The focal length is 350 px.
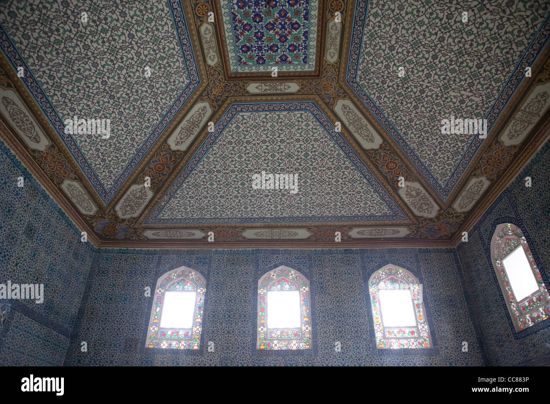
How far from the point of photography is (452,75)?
413 cm

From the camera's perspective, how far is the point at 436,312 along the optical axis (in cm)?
547

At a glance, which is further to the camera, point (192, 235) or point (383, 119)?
point (192, 235)

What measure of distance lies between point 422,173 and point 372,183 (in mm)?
736

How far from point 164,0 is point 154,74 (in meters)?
0.84

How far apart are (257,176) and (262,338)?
2.49 m

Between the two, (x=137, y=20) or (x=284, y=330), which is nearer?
(x=137, y=20)

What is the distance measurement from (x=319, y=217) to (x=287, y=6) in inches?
125

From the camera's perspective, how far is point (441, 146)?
479cm

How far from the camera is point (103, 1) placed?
3621 millimetres

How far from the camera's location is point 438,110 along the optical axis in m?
4.49

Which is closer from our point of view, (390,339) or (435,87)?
(435,87)

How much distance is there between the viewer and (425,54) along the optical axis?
4.07 metres

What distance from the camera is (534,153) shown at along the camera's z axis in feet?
13.8

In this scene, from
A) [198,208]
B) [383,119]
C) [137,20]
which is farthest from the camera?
[198,208]

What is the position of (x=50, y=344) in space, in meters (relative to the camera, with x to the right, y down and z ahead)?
(-3.06, 1.94, 4.80)

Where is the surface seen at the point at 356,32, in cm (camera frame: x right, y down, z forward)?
(96, -199, 414)

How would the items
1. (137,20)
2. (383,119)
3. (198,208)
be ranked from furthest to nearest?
(198,208) > (383,119) > (137,20)

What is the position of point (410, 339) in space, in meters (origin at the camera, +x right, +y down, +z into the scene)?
(2.03, 2.07, 5.29)

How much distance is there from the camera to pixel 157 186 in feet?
18.1

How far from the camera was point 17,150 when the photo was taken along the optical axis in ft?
13.8

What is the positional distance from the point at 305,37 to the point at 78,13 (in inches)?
97.9

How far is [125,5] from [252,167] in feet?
8.58
